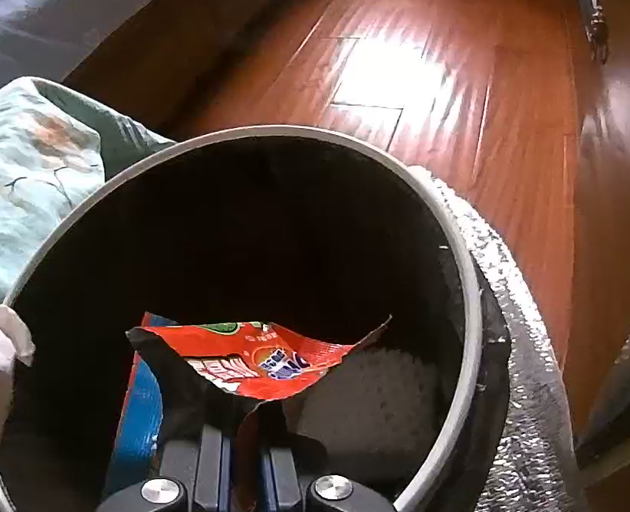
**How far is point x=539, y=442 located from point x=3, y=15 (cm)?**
89.5 centimeters

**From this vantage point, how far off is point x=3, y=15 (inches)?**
22.6 inches

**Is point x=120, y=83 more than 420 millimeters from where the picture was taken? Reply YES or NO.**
YES

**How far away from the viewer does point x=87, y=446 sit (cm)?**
18.9 centimeters

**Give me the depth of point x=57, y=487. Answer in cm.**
15.4 centimeters

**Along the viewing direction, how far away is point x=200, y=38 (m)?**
1.046 meters

